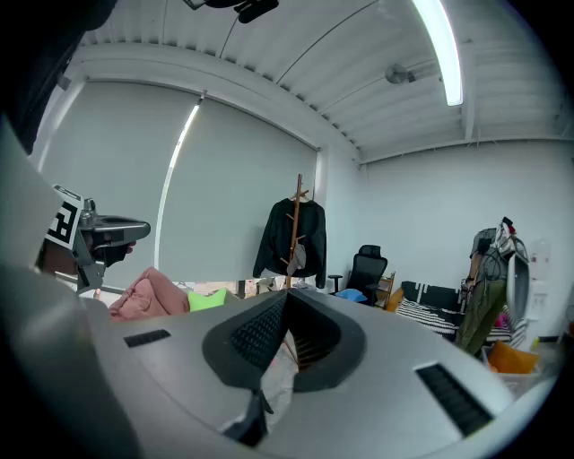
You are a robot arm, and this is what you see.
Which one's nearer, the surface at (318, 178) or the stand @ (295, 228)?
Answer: the stand @ (295, 228)
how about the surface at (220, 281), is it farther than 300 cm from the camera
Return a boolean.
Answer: false
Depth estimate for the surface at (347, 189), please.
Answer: 234.5 cm
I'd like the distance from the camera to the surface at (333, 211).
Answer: 205.8 cm
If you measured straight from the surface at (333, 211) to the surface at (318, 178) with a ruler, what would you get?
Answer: 57.4 cm
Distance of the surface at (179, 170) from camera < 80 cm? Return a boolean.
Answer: false
